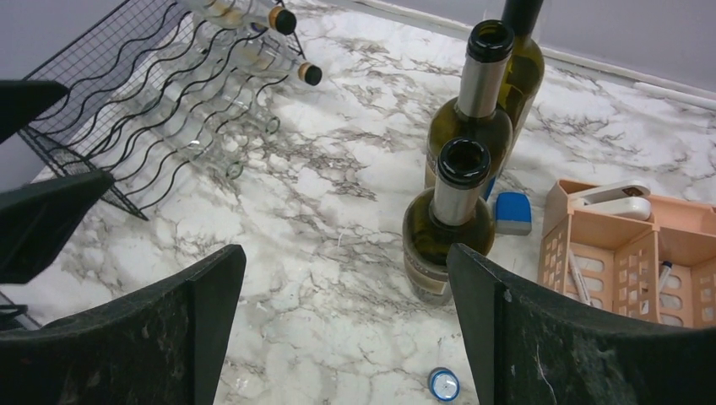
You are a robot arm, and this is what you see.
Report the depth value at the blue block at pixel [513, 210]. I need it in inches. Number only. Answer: 18.1
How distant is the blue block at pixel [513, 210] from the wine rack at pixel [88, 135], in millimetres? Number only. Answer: 701
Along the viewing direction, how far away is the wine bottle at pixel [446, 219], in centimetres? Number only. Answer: 25.0
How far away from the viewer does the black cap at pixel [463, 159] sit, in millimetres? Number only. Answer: 199
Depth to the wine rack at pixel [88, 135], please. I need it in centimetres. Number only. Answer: 63.2
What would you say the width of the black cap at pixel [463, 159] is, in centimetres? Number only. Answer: 2.8
